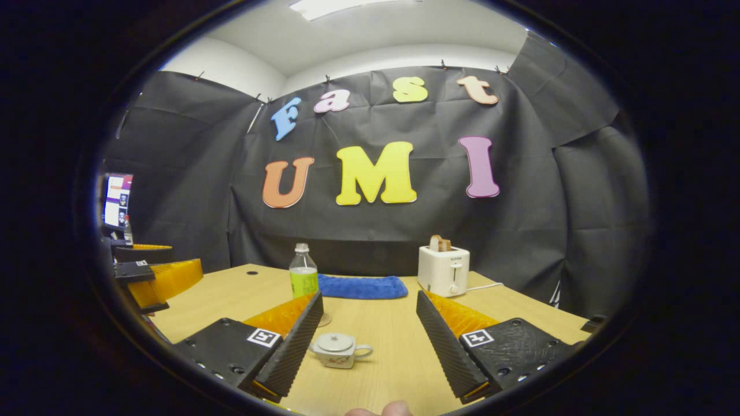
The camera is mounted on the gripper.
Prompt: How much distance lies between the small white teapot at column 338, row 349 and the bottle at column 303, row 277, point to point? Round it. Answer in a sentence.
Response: The actual distance between the small white teapot at column 338, row 349 and the bottle at column 303, row 277 is close to 8 inches.

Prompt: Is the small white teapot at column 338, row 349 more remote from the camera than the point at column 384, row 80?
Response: No.

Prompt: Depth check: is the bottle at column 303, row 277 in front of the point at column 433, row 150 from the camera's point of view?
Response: Yes.

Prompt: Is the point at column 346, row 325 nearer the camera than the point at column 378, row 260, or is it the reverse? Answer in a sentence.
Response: The point at column 346, row 325 and the point at column 378, row 260 differ in depth, and the closer of them is the point at column 346, row 325.

